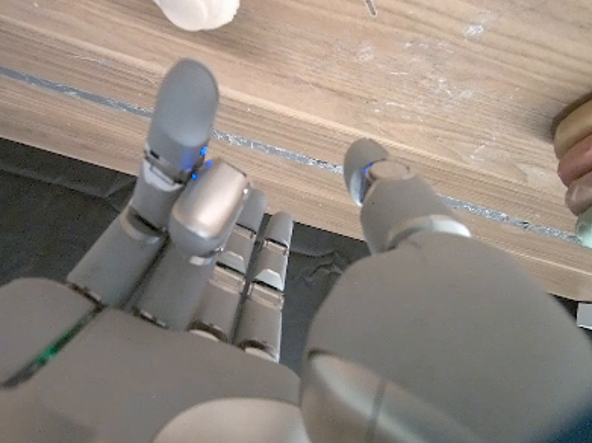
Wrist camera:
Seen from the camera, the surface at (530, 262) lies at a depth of 0.582m.
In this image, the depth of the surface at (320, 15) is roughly 0.194m.
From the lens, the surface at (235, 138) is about 0.345m away.
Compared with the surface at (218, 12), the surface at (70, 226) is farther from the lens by 0.329m.
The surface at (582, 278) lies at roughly 0.618m from the camera.
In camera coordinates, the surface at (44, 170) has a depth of 0.500m.
